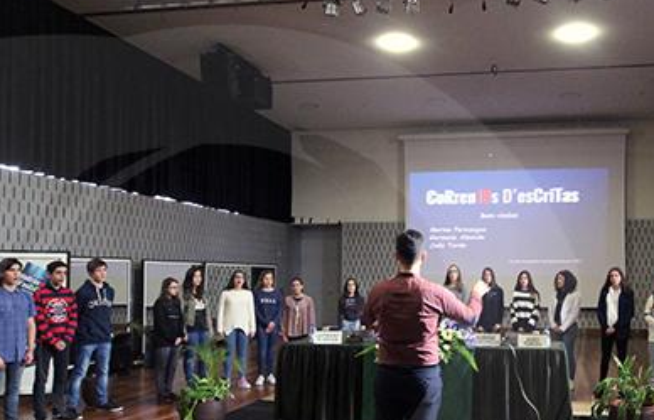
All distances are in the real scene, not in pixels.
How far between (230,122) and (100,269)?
5277 millimetres

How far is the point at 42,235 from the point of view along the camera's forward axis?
722cm

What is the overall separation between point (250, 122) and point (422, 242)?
28.9ft

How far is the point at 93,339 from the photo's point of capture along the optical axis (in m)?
5.95

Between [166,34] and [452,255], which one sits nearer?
[166,34]

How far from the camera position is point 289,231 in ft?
43.4

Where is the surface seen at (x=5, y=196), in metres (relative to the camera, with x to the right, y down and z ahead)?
(-3.06, -0.10, 6.84)

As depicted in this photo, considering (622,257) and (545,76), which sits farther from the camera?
(622,257)

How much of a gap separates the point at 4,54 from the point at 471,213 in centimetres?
731

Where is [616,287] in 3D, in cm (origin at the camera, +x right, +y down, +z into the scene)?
(294, 79, 566)

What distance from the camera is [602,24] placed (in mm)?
6648

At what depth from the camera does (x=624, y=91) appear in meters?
9.07

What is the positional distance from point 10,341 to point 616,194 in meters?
9.25

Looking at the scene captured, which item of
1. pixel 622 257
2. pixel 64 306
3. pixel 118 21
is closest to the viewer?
pixel 64 306

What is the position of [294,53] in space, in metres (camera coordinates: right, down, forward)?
(-0.35, -2.06, 8.45)

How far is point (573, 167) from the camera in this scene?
10585mm

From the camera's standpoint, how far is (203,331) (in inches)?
278

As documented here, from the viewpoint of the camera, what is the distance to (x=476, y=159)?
1121 centimetres

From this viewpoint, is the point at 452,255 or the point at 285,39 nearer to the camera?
the point at 285,39

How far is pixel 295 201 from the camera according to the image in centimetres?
1312

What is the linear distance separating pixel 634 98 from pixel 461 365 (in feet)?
24.0

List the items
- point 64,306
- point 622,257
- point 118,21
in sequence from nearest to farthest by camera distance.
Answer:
1. point 64,306
2. point 118,21
3. point 622,257

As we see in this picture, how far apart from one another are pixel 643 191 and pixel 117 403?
925cm
